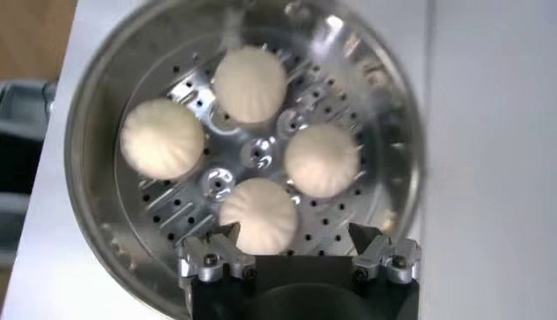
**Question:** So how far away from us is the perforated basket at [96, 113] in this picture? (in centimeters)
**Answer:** 24.0 cm

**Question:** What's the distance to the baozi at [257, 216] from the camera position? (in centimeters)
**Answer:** 24.8 cm

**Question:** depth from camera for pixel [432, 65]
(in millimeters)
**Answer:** 515 mm

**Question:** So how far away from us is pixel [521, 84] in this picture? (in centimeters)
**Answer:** 53.3 cm

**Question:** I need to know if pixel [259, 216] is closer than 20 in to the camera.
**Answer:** Yes

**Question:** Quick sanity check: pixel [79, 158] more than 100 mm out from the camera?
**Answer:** Yes

